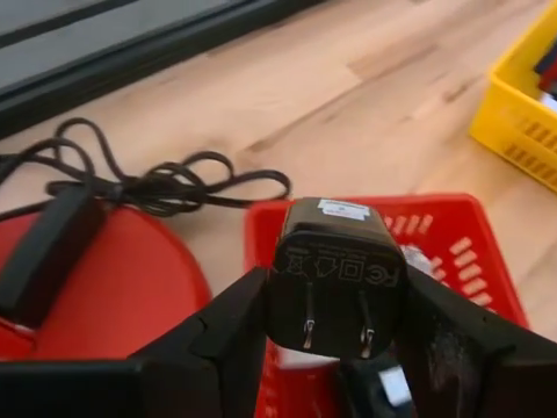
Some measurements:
Prompt: What depth would a depth sensor at the camera report for the spot at pixel x=515, y=146?
Response: The depth is 0.244 m.

Prompt: From where the camera is, is the spot at pixel x=291, y=238 the more distant one compared to the spot at pixel x=478, y=211? (yes/no)
Response: no

Prompt: how far away is the spot at pixel x=374, y=329 from the camera in this shot
Response: Maybe 0.089 m.

Prompt: depth of the black plug adapter @ x=337, y=275
Response: It's 0.088 m away.

